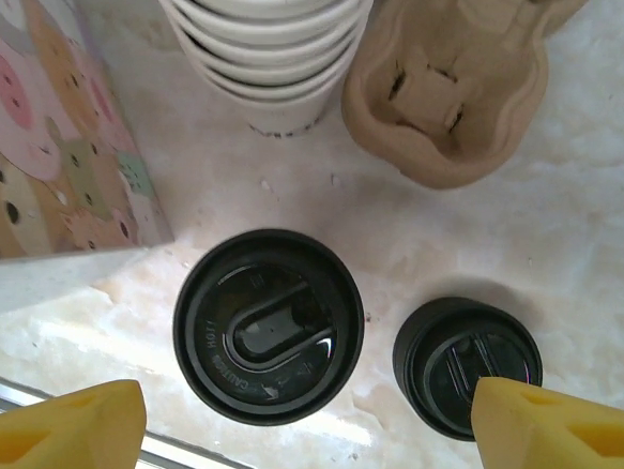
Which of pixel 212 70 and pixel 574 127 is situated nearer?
pixel 212 70

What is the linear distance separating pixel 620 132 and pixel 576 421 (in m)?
0.325

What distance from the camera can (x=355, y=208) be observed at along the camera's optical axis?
30.7 cm

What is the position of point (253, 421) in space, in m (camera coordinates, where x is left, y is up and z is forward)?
(0.026, -0.084, 0.186)

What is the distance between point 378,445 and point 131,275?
216 millimetres

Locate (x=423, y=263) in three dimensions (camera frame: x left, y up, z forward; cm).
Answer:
(-8.1, -2.1, 30.7)

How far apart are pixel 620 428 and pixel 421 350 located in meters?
0.202

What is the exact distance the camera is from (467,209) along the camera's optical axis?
0.310 meters

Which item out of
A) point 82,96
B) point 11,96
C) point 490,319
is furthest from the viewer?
point 490,319

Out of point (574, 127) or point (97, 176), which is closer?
point (97, 176)

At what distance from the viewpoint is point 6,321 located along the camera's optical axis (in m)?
0.296

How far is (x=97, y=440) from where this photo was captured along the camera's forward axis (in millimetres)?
74

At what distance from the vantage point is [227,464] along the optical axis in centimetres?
29.6

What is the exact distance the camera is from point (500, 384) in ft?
0.275

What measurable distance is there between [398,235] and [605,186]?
0.159 m

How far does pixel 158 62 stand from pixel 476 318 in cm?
28.4

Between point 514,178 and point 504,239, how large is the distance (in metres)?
0.046

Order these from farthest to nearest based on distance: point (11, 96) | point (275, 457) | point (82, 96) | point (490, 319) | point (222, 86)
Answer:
point (275, 457) → point (490, 319) → point (82, 96) → point (222, 86) → point (11, 96)

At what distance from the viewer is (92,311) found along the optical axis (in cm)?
29.9

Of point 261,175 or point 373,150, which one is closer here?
point 373,150

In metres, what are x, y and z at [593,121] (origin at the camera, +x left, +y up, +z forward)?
(-0.210, 0.084, 0.315)

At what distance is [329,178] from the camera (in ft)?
1.010

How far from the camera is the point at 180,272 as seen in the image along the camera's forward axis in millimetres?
302
